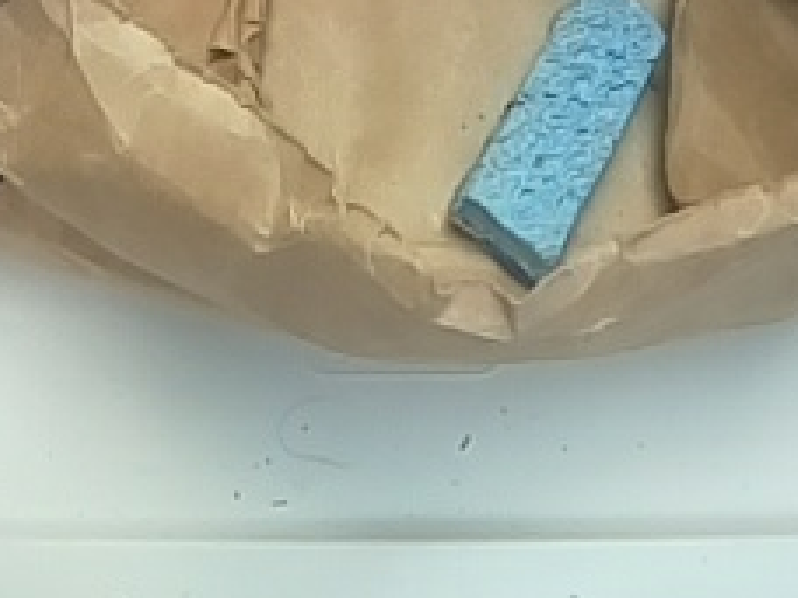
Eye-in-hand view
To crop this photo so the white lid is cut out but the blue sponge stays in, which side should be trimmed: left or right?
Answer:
Left
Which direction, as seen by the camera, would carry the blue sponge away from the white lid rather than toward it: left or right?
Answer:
Right
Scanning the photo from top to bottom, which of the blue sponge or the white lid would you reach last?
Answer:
The white lid
